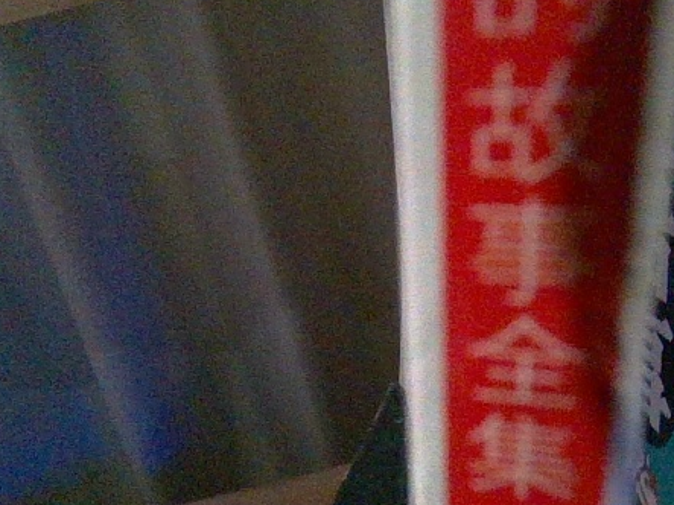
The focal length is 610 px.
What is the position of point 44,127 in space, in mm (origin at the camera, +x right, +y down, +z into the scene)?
(-213, -92, 462)

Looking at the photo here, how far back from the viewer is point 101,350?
506mm

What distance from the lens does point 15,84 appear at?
45.1cm

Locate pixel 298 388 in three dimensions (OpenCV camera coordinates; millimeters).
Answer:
(-32, 115, 513)

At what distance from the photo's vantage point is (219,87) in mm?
454

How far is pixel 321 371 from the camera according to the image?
0.509m

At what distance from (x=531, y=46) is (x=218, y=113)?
0.436 metres

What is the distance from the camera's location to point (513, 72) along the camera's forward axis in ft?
0.159

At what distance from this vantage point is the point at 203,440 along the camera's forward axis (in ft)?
1.712

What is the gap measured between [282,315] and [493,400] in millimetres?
446

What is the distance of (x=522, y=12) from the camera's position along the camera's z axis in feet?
0.152

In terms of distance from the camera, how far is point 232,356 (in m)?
0.508

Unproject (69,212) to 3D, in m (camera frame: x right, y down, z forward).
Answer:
(-0.205, -0.031, 0.482)

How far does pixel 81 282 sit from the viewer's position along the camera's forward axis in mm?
495
